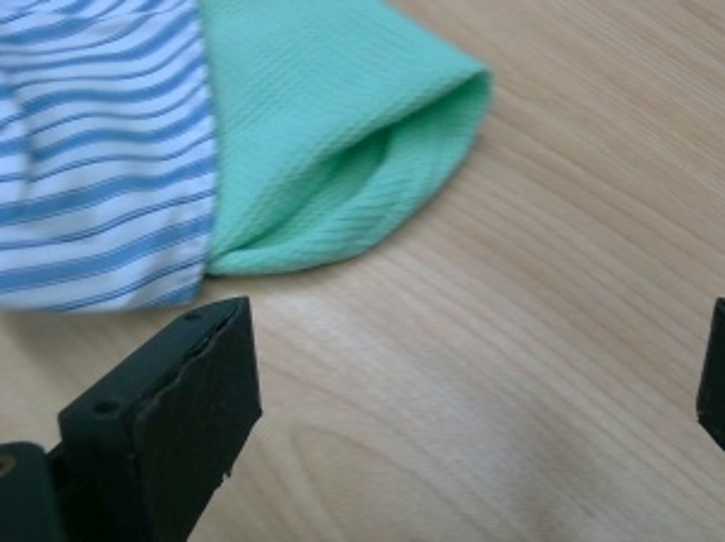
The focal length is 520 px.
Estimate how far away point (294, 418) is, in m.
0.131
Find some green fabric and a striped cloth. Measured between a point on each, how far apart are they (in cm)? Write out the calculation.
Green fabric: at (351, 99), depth ≈ 15.5 cm
Striped cloth: at (73, 147), depth ≈ 13.4 cm
Difference across the image ≈ 7.2 cm
Depth difference = 15.5 - 13.4 = 2.1 cm
Distance = sqrt(difference across the image^2 + depth difference^2) = sqrt(7.2^2 + 2.1^2) = 7.5 cm
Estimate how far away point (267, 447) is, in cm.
12.8
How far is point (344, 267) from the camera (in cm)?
15.0
